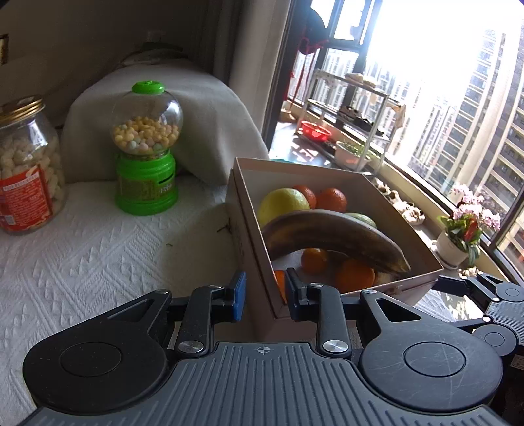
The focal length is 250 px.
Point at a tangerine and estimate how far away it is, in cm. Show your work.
Location: (313, 259)
Endpoints: (300, 260), (328, 262)
Span in pixels = sqrt((328 - 300)^2 + (262 - 260)^2) = 28 px
Physical span: about 2.9 cm
Distance from the camera = focal length * physical span / span in pixels = 250 * 2.9 / 28 = 25.9 cm
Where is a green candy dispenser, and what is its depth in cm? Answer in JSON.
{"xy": [148, 117], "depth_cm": 22.5}
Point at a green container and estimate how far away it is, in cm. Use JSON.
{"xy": [146, 191], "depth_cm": 25.9}
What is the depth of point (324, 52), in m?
2.508
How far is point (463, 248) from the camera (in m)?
1.143
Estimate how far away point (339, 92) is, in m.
2.312
